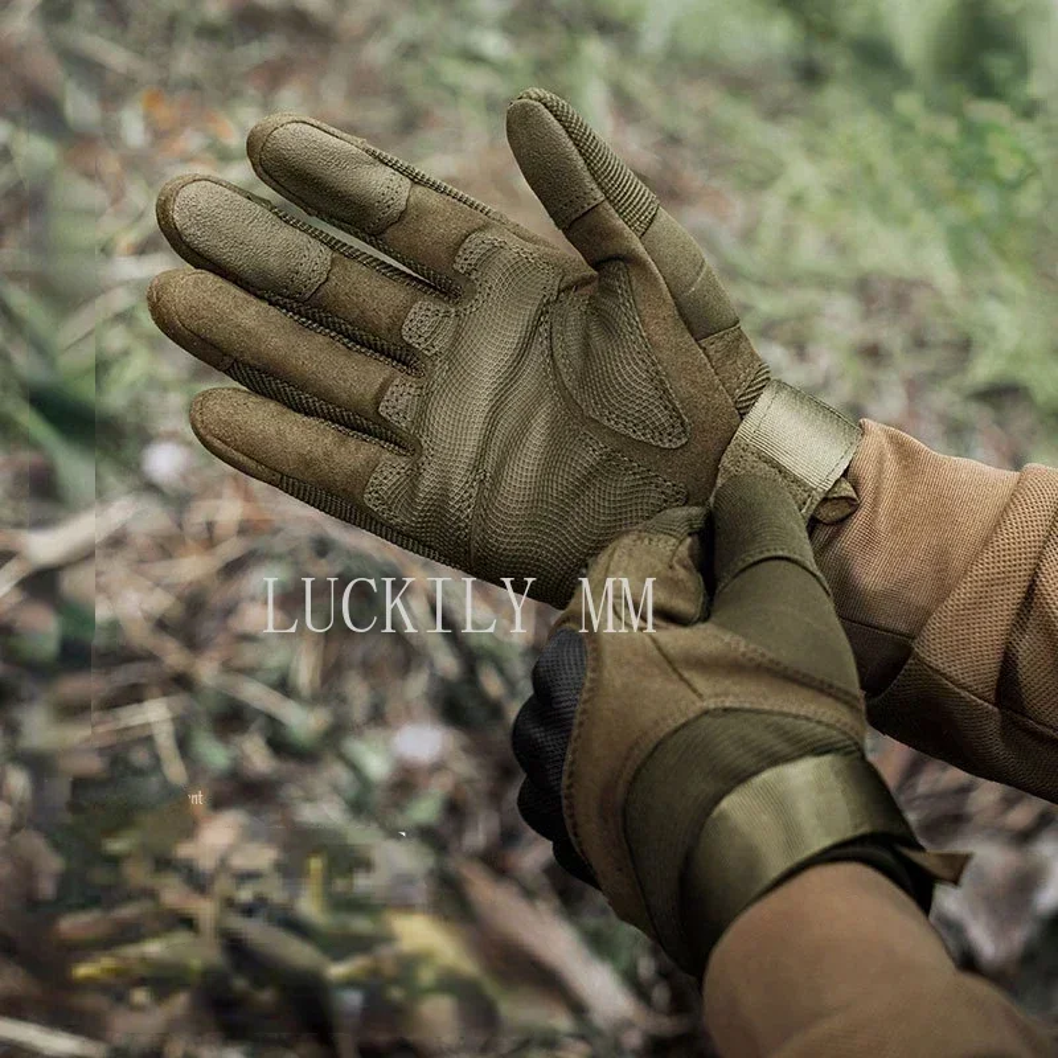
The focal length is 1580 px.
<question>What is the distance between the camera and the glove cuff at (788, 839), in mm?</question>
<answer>Roughly 416mm from the viewpoint.</answer>
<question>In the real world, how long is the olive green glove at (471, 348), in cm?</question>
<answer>Somewhere around 24.9cm.</answer>
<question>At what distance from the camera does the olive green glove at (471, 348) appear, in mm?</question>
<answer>Roughly 561mm from the viewpoint.</answer>
